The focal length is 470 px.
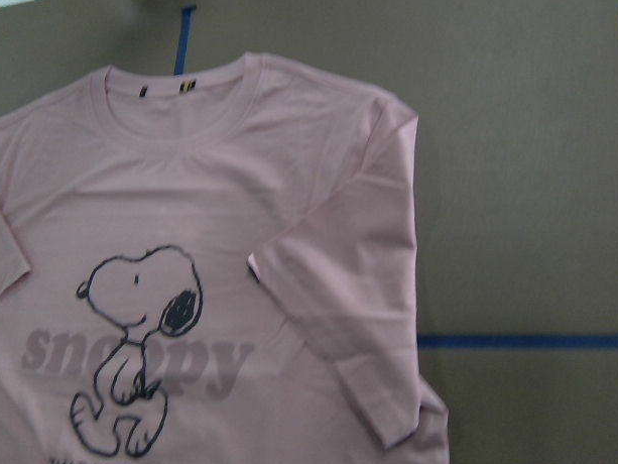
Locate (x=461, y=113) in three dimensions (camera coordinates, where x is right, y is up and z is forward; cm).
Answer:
(12.4, 9.6, 37.8)

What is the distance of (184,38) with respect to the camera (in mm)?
475

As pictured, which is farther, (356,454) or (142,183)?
(142,183)

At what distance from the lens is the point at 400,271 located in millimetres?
349

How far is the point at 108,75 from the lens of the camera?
48.2 cm

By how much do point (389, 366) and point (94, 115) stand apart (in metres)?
0.37

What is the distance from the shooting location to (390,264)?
0.35 metres

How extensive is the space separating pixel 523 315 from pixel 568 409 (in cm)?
6.3

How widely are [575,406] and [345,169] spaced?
232 mm

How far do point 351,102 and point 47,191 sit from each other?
0.30 m

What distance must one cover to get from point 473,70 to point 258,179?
0.20 meters

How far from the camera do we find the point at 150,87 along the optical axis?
464mm

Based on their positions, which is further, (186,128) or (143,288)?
(186,128)

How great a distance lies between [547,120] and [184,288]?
0.32 meters

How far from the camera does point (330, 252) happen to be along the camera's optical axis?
367 mm

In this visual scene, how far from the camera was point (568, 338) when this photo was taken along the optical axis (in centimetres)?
30.9

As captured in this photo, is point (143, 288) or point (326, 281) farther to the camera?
point (143, 288)

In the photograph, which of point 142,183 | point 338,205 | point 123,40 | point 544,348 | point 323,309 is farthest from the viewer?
point 123,40

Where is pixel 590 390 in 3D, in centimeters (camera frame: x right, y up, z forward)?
(18.0, -10.2, 29.7)

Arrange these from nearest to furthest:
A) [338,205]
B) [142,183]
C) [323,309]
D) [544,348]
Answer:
[544,348], [323,309], [338,205], [142,183]

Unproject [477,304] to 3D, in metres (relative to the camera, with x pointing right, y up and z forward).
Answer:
(0.119, -0.051, 0.330)

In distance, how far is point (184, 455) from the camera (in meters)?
0.34

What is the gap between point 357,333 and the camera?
0.34 meters
